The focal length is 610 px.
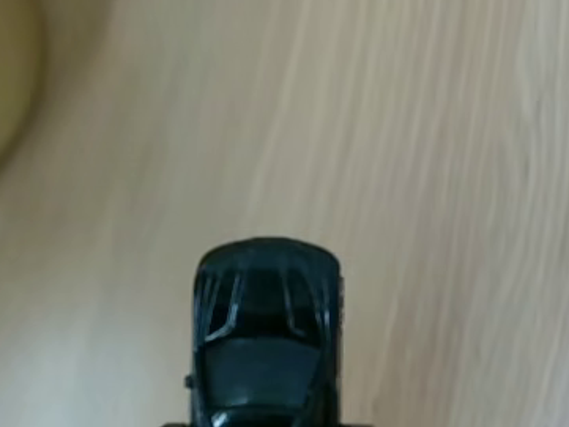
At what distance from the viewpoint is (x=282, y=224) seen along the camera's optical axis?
0.679 feet

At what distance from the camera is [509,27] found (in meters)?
0.217

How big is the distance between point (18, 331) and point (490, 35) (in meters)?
0.192

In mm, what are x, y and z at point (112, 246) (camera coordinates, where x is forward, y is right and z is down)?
(213, -58, 12)

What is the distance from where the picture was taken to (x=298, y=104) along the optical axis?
21.9 centimetres

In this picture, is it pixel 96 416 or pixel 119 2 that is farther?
pixel 119 2

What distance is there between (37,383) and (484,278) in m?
0.150

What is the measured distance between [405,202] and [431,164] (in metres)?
0.016

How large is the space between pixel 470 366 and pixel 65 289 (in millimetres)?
136

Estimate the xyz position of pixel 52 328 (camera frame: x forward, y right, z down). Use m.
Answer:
(0.207, -0.077, 0.039)

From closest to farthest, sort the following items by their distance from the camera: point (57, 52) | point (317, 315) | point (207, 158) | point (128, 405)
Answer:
point (317, 315) → point (128, 405) → point (207, 158) → point (57, 52)

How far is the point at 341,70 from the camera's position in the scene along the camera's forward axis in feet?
0.725

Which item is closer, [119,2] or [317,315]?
[317,315]

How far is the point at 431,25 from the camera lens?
0.727 feet

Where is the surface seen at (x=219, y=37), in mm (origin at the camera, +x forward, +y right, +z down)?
(232, -23, -63)

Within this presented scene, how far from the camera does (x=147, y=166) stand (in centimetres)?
22.0

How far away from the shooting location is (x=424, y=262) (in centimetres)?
19.6

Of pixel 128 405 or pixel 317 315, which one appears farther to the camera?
pixel 128 405

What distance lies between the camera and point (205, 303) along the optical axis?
0.368ft

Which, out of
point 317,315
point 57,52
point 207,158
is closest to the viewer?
point 317,315

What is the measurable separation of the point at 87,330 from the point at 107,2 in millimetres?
123

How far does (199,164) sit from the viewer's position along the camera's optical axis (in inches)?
8.57
